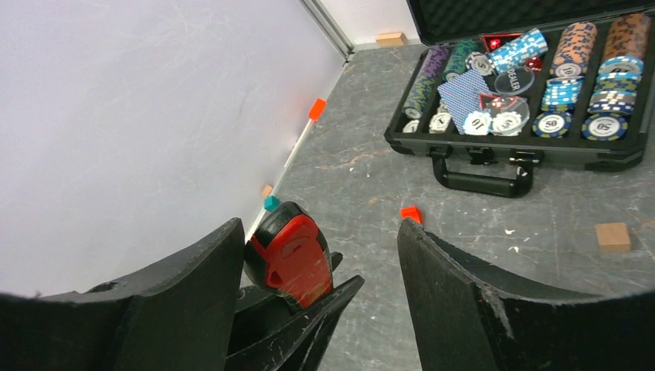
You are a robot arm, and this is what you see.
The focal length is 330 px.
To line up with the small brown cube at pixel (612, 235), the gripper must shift right.
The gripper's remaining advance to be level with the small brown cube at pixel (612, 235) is 0.102 m.
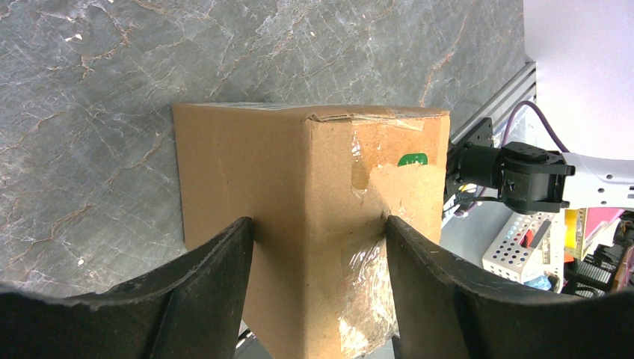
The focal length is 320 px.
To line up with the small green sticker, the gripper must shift right.
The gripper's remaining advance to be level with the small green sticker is 0.020 m.
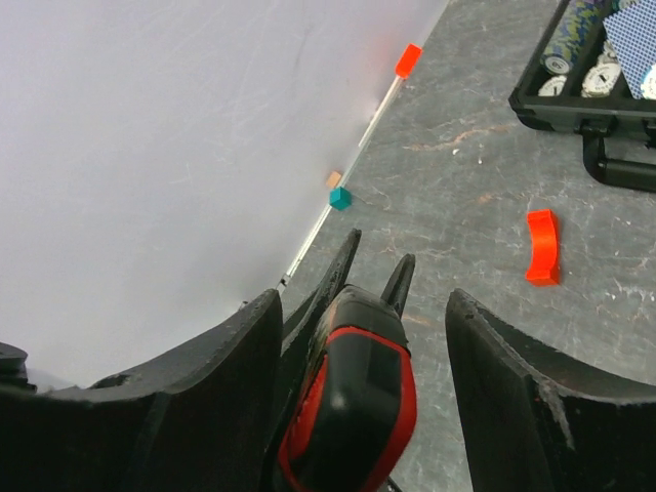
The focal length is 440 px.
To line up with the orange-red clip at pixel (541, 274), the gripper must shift right.
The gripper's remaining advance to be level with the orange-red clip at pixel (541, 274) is 0.177 m.
